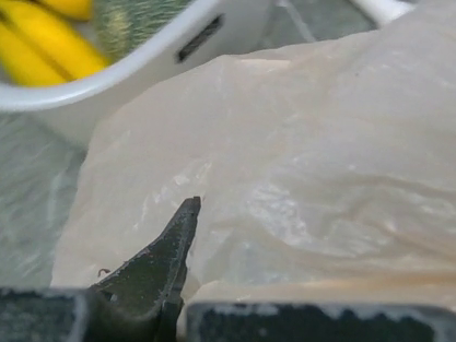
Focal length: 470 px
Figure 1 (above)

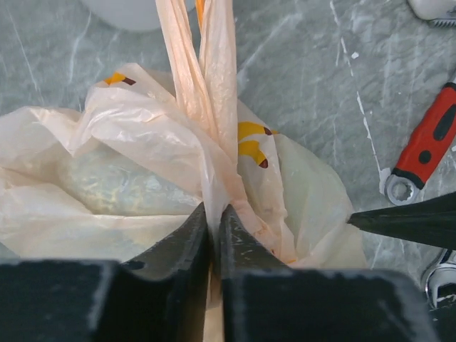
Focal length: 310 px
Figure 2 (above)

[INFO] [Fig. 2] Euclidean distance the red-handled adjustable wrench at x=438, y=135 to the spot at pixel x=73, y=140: 0.321 metres
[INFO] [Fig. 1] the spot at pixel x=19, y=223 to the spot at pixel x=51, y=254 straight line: 0.043 metres
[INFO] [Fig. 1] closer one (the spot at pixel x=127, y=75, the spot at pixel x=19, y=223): the spot at pixel x=127, y=75
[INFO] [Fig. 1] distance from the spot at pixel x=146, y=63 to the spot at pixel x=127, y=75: 0.014 metres
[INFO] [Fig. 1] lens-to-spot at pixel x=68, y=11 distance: 0.432 metres
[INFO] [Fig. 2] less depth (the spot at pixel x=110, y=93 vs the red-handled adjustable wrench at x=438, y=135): the spot at pixel x=110, y=93
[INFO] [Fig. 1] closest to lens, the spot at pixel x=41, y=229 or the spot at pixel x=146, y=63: the spot at pixel x=146, y=63
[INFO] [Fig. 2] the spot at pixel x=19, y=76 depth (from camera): 0.305 metres
